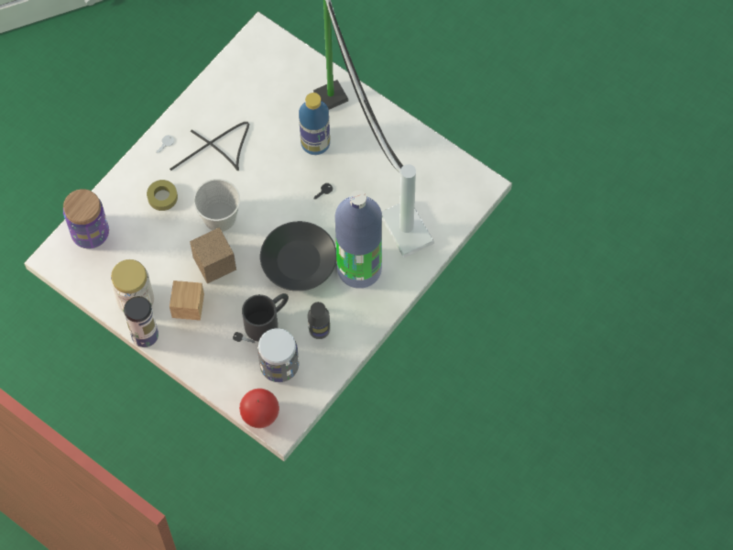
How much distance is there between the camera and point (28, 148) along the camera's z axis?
4768mm

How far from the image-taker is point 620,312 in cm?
458.5

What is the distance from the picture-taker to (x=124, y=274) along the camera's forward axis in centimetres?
369.3

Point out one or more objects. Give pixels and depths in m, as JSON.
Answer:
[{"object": "bottle", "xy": [358, 240], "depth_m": 3.609}]

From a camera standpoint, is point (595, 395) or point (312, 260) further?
point (595, 395)

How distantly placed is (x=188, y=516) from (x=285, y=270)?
2.707ft

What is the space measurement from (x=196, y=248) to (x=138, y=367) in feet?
2.76

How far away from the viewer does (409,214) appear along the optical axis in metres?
3.77

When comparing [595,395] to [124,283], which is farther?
[595,395]

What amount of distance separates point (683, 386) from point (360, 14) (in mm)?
1252

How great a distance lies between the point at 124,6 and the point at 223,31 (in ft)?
0.86

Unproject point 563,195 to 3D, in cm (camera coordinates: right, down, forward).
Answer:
(47.7, -19.2, 471.0)

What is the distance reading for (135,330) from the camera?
3.68 meters

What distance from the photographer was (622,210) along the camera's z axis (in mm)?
4693

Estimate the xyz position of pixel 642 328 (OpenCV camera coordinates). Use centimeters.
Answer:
(64.7, 12.6, 456.7)

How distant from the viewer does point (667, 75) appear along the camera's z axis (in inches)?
190.73

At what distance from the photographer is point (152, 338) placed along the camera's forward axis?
12.254 feet

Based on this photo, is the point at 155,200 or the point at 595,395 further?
the point at 595,395
